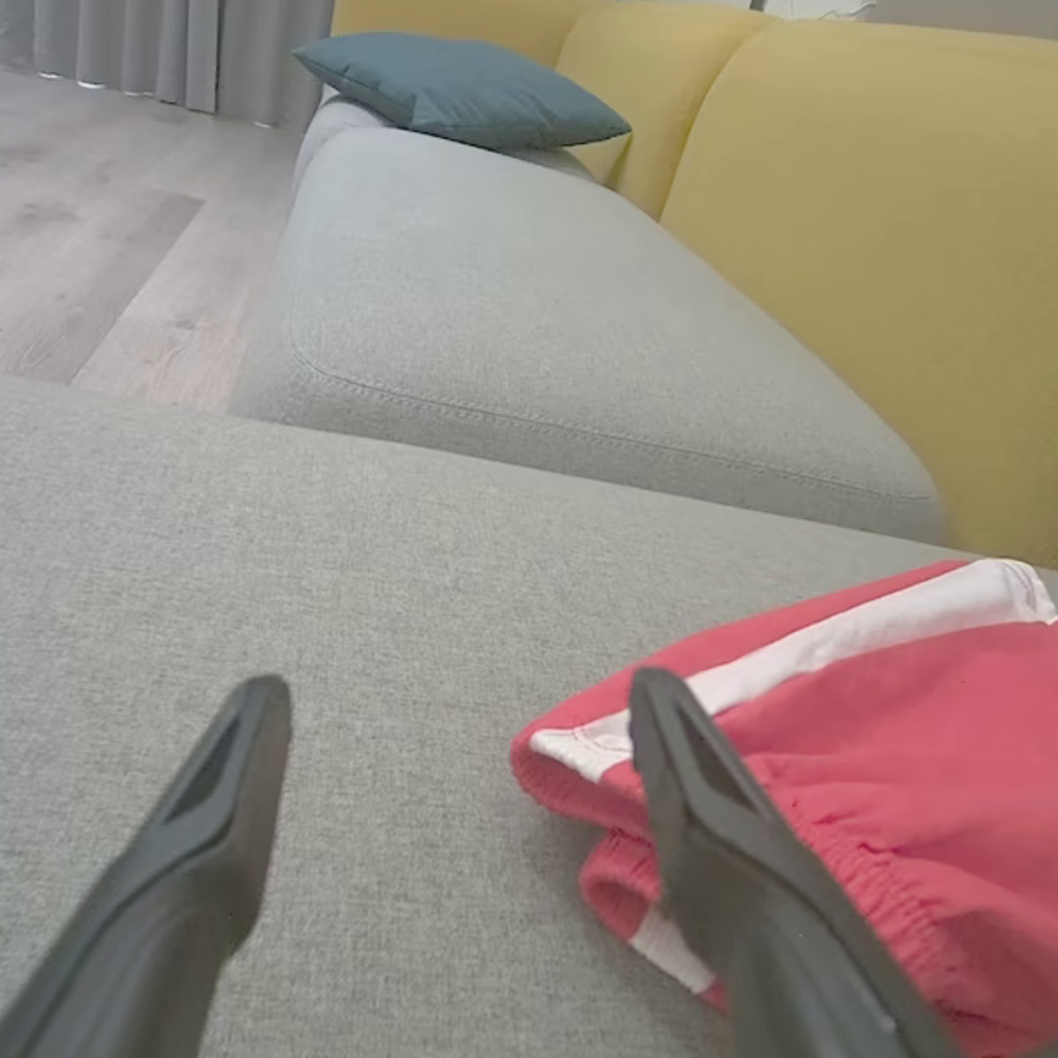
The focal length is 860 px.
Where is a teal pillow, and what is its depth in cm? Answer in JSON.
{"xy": [465, 90], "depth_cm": 149.2}
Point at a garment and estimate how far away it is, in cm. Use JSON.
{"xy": [1037, 756], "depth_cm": 27.1}
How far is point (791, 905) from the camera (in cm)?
7.2
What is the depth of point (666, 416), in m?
0.626
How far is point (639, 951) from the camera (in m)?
0.203
